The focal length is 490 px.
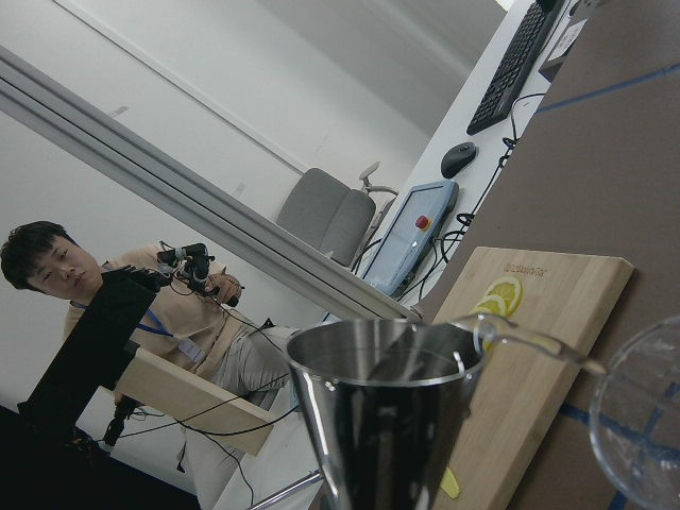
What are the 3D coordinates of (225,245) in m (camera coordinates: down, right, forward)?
(-0.015, -0.146, 0.627)

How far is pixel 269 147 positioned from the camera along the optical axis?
2568 mm

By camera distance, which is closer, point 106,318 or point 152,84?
point 106,318

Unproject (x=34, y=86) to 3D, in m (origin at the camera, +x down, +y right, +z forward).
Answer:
(-0.193, -0.345, 0.555)

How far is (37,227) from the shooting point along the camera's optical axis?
1421 millimetres

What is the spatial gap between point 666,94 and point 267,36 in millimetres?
2372

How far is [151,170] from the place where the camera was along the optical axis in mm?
594

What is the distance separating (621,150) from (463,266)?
0.788 ft

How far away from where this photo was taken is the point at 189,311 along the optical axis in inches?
66.04

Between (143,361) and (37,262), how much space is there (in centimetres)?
49.9

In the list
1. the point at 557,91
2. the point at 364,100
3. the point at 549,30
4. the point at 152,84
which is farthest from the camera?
the point at 364,100

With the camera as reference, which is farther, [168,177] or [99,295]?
[99,295]

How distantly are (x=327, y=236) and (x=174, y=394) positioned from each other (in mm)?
1384

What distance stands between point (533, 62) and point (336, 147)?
163.1cm

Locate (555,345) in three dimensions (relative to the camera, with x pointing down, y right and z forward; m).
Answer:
(0.077, 0.188, 0.433)

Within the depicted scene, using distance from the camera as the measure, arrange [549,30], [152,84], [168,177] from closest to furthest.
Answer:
[168,177], [549,30], [152,84]

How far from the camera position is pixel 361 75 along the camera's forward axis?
2723 millimetres

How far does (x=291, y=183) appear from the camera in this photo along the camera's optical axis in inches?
103.30

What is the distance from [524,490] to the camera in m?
0.411

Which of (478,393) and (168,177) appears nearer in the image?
(478,393)

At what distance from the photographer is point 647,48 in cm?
60.5

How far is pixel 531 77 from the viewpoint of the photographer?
1.113 metres

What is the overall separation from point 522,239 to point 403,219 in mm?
614
